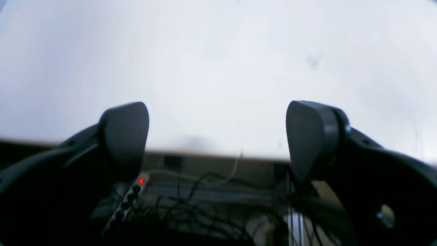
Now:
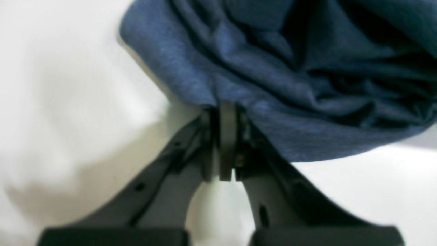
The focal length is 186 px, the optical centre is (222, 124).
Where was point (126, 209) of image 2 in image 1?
on the gripper
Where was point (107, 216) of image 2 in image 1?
on the gripper
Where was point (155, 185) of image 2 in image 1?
on the gripper
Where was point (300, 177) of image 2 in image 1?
on the gripper
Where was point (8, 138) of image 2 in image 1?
out of view
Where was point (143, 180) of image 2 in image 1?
on the gripper
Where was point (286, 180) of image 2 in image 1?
on the gripper
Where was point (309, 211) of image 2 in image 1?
on the gripper
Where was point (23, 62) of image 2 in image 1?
out of view
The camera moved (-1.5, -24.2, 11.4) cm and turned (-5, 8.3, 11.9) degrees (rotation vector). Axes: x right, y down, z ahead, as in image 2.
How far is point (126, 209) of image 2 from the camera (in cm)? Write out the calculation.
Same point in image 1: it moves with the camera, so can't triangulate
Estimated depth: about 5.3 cm
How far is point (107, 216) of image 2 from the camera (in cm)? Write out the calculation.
Same point in image 1: it moves with the camera, so can't triangulate
Estimated depth: about 5.1 cm
